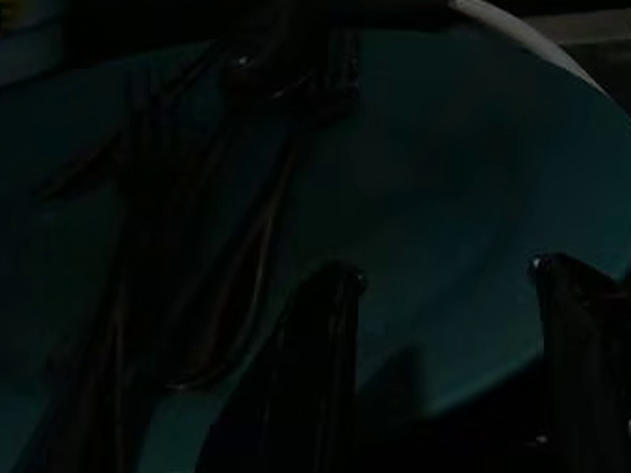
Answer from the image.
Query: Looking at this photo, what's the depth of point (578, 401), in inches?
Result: Approx. 3.4 in.
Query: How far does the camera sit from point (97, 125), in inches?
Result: Approx. 10.4 in.
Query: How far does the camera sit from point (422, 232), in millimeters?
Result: Approx. 192 mm.
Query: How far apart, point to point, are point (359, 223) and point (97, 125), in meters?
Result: Approx. 0.111 m.
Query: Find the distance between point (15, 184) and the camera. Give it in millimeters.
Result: Approx. 241 mm.
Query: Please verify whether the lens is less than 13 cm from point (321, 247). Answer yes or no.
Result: No.
